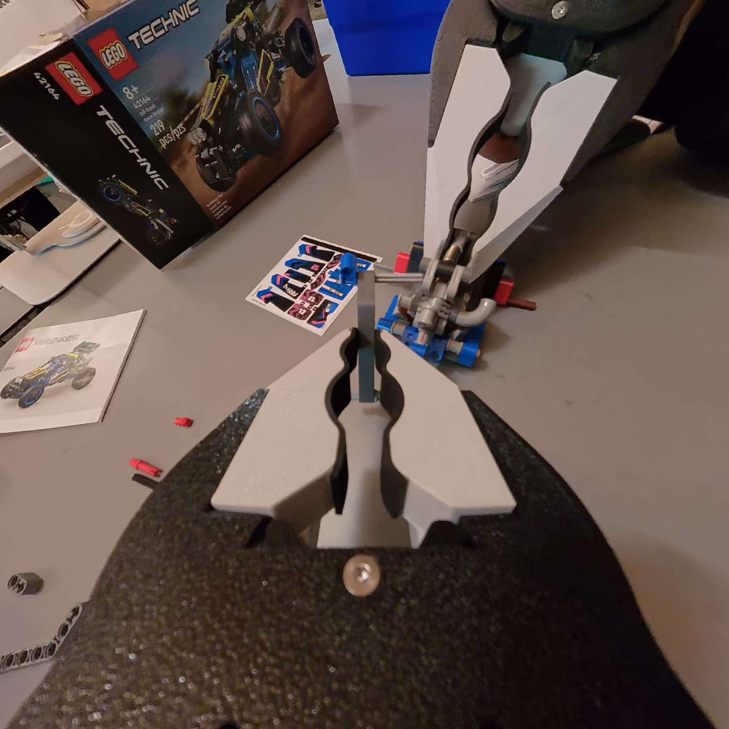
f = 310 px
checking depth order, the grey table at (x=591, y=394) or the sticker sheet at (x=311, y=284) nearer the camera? The grey table
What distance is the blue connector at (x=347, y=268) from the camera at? 5.5 in
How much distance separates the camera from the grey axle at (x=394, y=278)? 5.7 in
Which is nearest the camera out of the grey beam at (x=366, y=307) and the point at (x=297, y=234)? The grey beam at (x=366, y=307)
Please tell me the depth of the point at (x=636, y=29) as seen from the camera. 4.7 in
